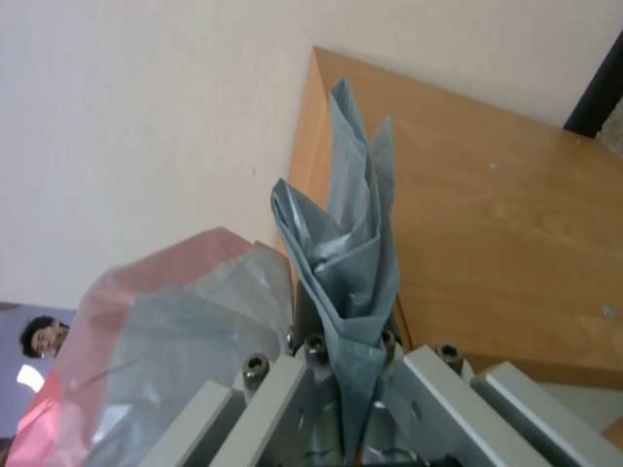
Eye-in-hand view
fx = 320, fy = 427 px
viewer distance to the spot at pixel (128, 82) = 38.4 centimetres
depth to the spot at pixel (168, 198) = 46.8 centimetres
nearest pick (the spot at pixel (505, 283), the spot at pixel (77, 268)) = the spot at pixel (505, 283)
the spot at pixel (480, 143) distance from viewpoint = 32.7 centimetres
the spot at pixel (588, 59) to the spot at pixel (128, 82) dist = 62.8 centimetres
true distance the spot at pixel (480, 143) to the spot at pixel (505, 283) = 17.7 centimetres
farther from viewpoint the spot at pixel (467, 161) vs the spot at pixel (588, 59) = the spot at pixel (588, 59)
